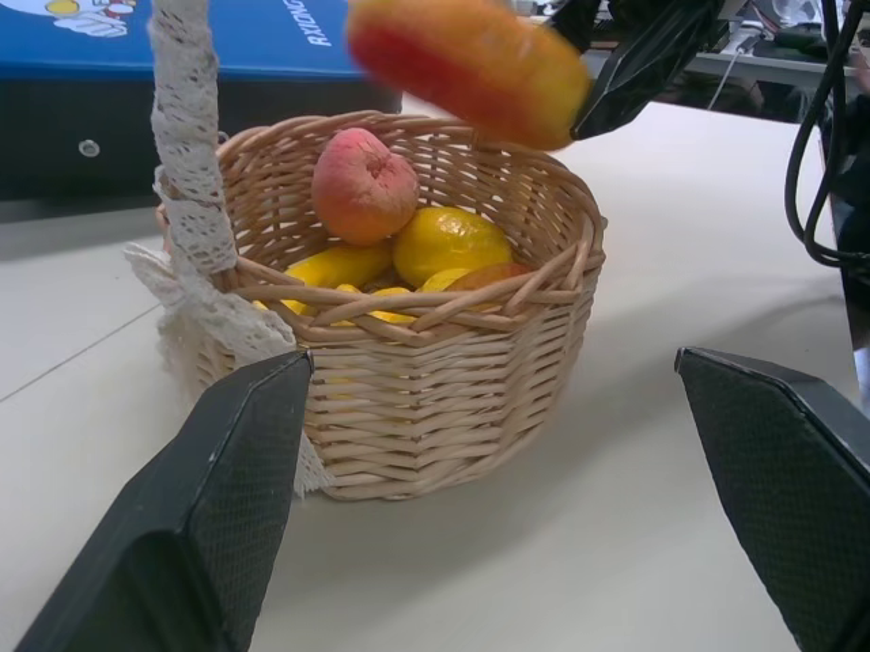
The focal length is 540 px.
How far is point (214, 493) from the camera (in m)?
0.062
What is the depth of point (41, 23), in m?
0.389
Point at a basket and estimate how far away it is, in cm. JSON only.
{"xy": [427, 401], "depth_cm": 19.0}
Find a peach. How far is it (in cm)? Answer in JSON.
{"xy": [363, 184], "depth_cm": 29.2}
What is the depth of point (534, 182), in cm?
29.5
